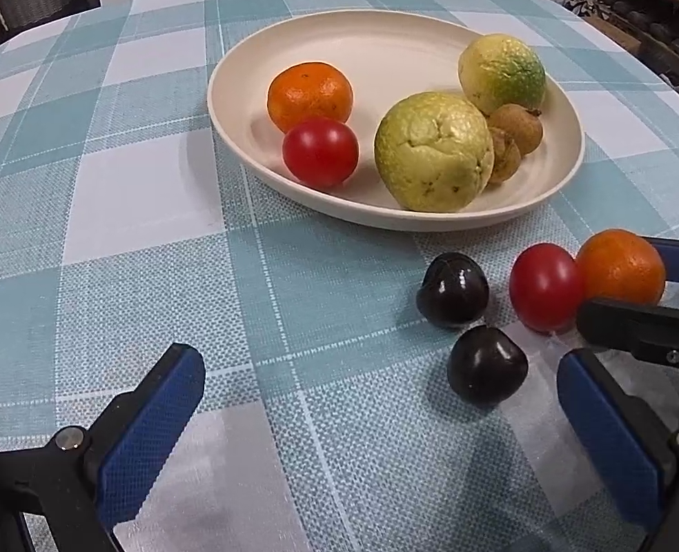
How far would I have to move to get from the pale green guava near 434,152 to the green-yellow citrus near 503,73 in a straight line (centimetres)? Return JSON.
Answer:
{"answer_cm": 10.4}
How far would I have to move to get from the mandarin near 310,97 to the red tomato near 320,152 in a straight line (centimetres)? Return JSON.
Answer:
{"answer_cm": 4.0}
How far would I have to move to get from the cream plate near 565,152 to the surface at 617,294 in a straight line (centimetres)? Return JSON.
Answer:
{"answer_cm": 10.7}
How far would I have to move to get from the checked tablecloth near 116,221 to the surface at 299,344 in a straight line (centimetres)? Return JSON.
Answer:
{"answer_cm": 11.8}
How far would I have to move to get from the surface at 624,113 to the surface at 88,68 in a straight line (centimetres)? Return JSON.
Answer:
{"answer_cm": 45.6}
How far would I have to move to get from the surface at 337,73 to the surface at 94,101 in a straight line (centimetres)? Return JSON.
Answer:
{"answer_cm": 19.2}
